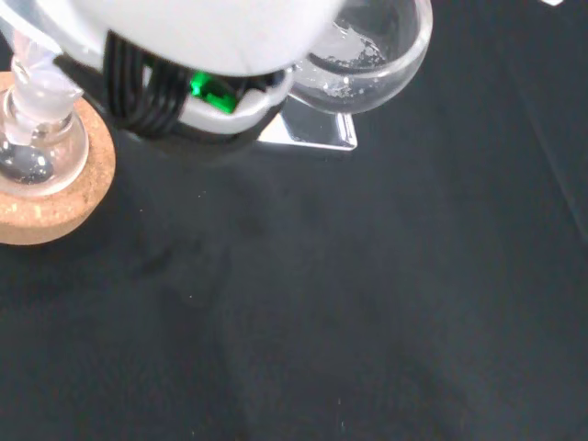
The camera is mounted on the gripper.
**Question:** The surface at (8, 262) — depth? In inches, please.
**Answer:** 10.4 inches

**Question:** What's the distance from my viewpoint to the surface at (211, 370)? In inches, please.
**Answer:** 11.8 inches

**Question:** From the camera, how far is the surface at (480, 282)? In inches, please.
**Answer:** 17.5 inches

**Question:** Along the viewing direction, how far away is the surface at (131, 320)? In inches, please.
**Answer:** 11.2 inches

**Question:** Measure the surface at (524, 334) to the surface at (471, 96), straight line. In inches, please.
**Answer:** 8.6 inches

